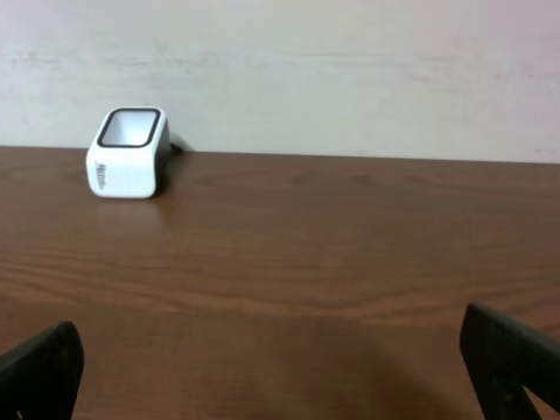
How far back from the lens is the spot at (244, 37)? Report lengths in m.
0.53
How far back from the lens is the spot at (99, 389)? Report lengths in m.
0.26
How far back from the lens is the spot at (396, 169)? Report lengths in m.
0.57
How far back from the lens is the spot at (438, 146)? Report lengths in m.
0.60
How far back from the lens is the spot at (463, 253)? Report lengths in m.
0.40
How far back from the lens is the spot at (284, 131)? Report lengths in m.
0.60
